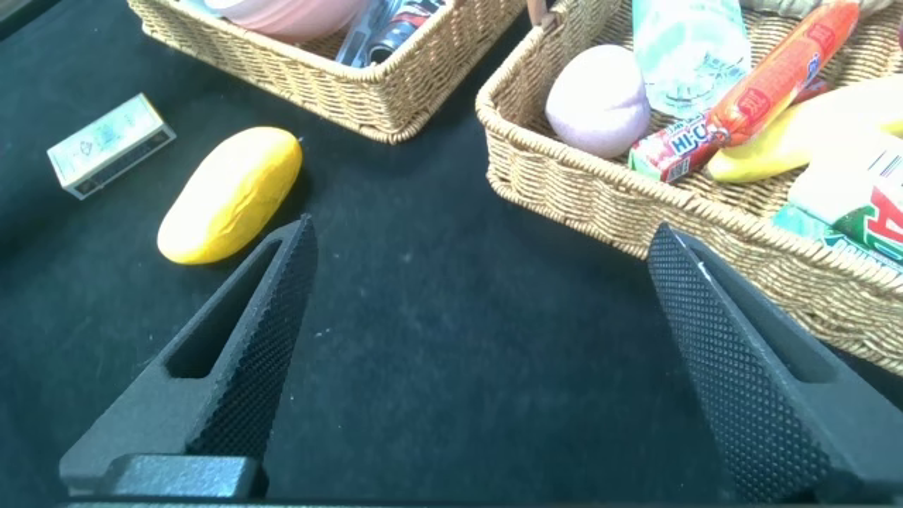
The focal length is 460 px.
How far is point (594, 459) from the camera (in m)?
0.226
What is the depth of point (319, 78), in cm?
33.6
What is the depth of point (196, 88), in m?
0.440
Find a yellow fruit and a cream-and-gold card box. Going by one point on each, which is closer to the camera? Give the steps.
Yellow fruit: pixel (230, 194), depth ≈ 30.7 cm
Cream-and-gold card box: pixel (109, 141), depth ≈ 39.3 cm
Comparison: 30.7 < 39.3
Closer: yellow fruit
